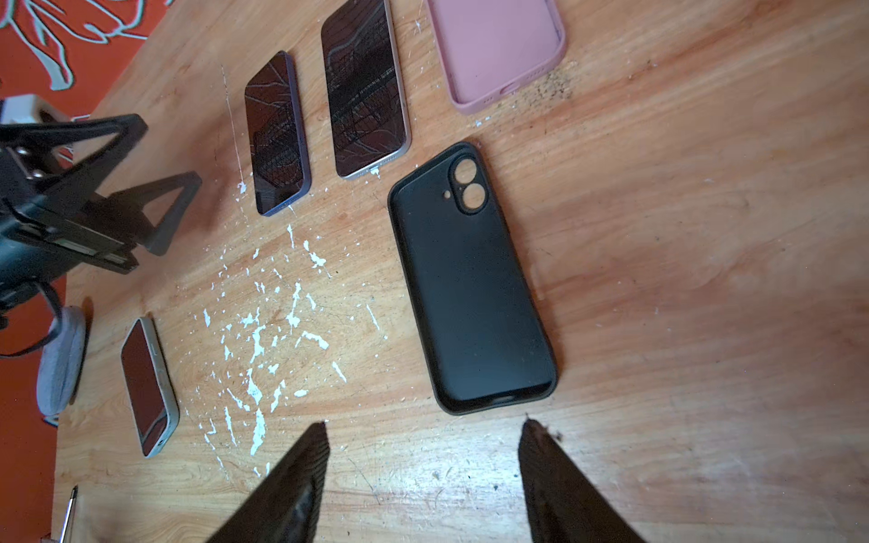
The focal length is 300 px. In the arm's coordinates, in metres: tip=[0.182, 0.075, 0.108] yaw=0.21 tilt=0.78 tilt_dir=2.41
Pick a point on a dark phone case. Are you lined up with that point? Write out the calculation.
Dark phone case: at (490, 359)
Spot straight below the gripper: (503, 376)
Error right in the image ≈ -0.008 m
Error up in the image ≈ 0.008 m
Image right, in the arm's axes = (cos(yaw), sin(yaw)) = (cos(0.21), sin(0.21)) = (0.978, 0.208)
Image up, in the arm's axes = (-sin(yaw), cos(yaw)) = (-0.208, 0.978)
Move = error right × image right + error up × image up = -0.008 × (0.978, 0.208) + 0.008 × (-0.208, 0.978) = (-0.009, 0.006) m
Target = tip + move = (0.182, 0.075) + (-0.009, 0.006) = (0.173, 0.081) m
Length of the move = √((-0.009)² + 0.006²) = 0.011 m
Lined up (within 0.02 m)? 0.011 < 0.02, so yes
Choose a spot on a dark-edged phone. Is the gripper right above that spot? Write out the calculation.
Dark-edged phone: at (273, 106)
Spot straight below the gripper: (503, 376)
Error right in the image ≈ -0.218 m
Error up in the image ≈ 0.222 m
Image right, in the arm's axes = (cos(yaw), sin(yaw)) = (cos(0.21), sin(0.21)) = (0.978, 0.208)
Image up, in the arm's axes = (-sin(yaw), cos(yaw)) = (-0.208, 0.978)
Move = error right × image right + error up × image up = -0.218 × (0.978, 0.208) + 0.222 × (-0.208, 0.978) = (-0.259, 0.172) m
Target = tip + move = (0.182, 0.075) + (-0.259, 0.172) = (-0.077, 0.247) m
Length of the move = √((-0.259)² + 0.172²) = 0.311 m
Lined up (within 0.02 m)? 0.311 ≥ 0.02, so no
